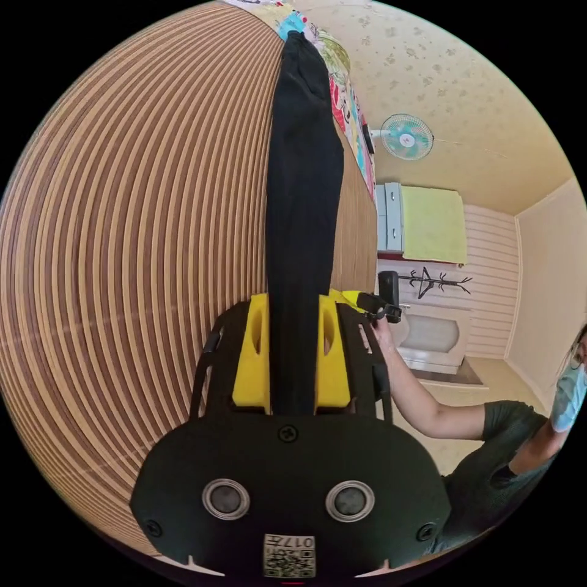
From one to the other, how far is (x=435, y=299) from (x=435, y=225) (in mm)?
1009

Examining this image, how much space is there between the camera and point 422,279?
191.6 cm

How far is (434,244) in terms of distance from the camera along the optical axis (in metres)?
1.630

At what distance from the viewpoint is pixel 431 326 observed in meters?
2.057

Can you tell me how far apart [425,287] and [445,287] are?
32.1 cm

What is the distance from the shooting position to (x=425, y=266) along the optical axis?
1899mm

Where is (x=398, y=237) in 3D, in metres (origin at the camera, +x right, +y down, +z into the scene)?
(1.200, -0.736, 1.731)

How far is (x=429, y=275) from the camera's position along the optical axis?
189.3 centimetres

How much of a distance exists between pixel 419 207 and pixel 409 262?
2.461 feet

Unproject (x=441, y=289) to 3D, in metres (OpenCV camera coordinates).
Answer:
(2.000, -0.148, 1.864)

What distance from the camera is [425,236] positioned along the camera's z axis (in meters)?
1.652

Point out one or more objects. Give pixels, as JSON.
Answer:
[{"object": "black pants", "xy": [302, 183]}, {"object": "patchwork cartoon sheet", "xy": [348, 110]}, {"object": "striped bamboo mat", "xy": [141, 244]}]

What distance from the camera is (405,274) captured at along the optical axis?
6.806ft

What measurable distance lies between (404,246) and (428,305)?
956 millimetres

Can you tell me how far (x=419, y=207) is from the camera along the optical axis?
63.03 inches
